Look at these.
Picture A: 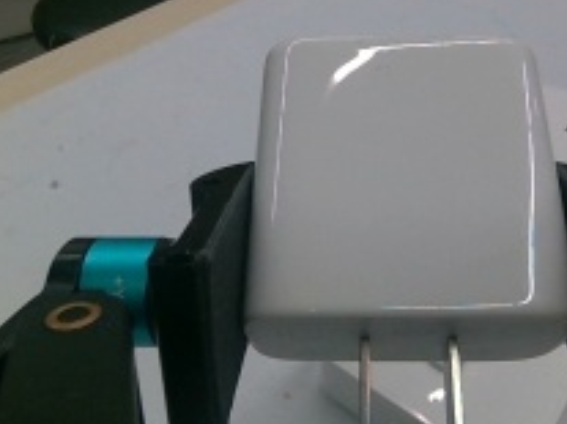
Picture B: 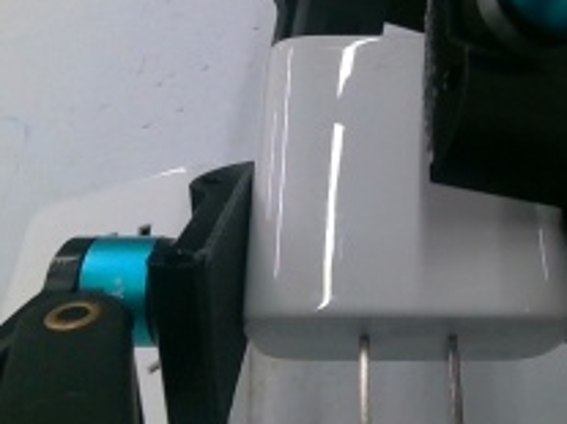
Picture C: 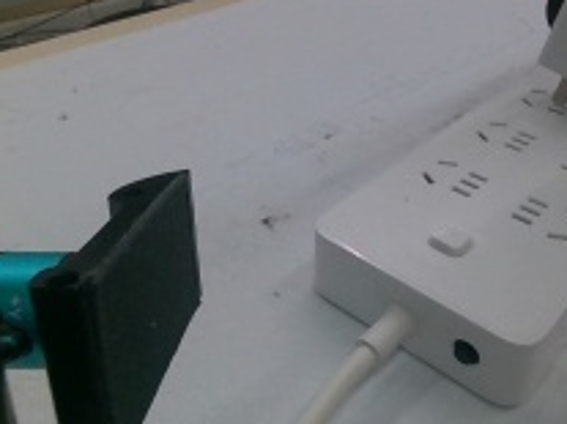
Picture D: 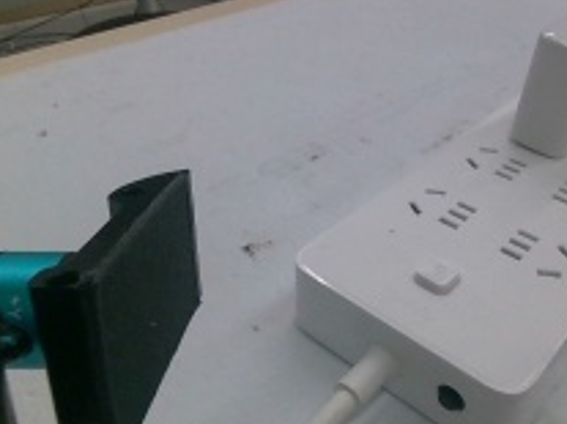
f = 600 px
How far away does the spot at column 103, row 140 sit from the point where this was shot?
~330 mm.

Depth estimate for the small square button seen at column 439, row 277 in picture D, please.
~188 mm.

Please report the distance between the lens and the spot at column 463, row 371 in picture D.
~162 mm.

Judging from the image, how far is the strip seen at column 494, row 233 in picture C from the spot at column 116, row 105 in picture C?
~240 mm.

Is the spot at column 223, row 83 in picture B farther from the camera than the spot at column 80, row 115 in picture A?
No.

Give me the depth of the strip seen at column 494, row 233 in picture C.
~200 mm.

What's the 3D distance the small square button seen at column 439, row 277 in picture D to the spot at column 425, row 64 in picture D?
~250 mm.

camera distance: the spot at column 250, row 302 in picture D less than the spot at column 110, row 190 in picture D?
Yes.

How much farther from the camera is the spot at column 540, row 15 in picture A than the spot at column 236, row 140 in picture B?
170 mm.

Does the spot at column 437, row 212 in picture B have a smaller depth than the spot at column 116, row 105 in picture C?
Yes.

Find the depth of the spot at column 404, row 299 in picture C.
~188 mm.

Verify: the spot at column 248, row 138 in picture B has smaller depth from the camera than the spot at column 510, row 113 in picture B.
No.

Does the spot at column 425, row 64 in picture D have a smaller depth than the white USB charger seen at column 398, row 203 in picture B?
No.

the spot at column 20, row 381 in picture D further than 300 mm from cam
No.

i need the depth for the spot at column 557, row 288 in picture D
~185 mm.

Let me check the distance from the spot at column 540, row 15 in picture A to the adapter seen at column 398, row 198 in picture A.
~436 mm.

